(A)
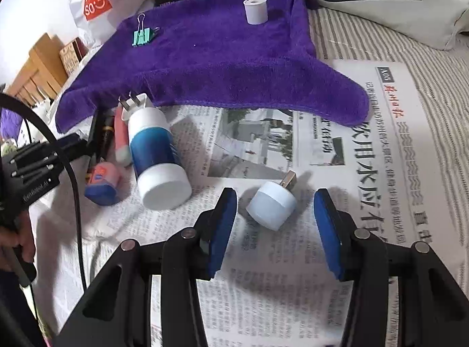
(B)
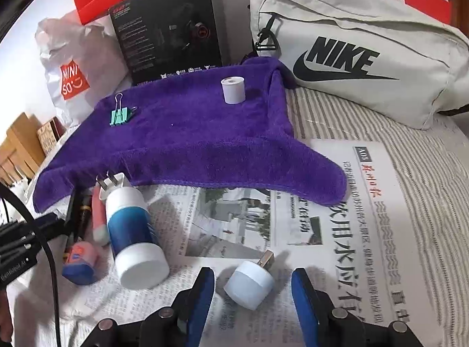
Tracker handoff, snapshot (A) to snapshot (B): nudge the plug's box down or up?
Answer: down
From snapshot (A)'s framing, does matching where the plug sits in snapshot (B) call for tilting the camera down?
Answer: no
